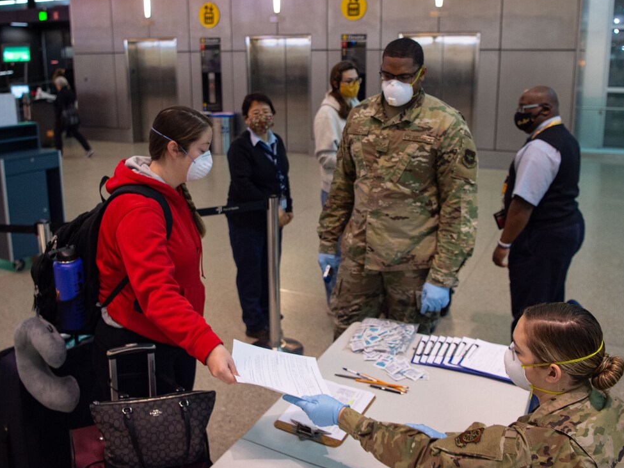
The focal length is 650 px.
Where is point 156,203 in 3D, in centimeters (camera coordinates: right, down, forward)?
(-44, -9, 187)

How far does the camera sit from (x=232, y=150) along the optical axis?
3.84 metres

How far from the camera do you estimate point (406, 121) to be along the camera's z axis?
8.50ft

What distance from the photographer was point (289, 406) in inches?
77.7

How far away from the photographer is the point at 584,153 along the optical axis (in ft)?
38.2

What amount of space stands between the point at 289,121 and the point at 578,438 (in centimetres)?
1170

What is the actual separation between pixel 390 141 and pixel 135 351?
130 centimetres

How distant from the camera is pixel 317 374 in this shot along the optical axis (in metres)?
1.86

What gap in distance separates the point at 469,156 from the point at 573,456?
1450 mm

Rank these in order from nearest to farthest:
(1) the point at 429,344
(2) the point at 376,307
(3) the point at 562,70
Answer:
(1) the point at 429,344 < (2) the point at 376,307 < (3) the point at 562,70

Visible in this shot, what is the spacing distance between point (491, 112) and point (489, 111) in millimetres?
33

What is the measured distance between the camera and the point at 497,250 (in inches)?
137

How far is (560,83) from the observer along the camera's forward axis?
32.7 ft

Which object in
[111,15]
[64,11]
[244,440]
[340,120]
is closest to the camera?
[244,440]

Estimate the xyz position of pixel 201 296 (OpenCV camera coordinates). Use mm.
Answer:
(-361, 202, 2124)

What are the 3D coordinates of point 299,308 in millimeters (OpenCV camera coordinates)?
(-91, 531, 4640)

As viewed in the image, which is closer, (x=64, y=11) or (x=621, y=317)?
(x=621, y=317)

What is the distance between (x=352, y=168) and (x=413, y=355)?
920 millimetres

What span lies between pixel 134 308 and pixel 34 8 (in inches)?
746

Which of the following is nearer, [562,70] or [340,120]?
[340,120]

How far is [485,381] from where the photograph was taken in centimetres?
211

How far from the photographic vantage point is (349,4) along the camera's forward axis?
37.1ft
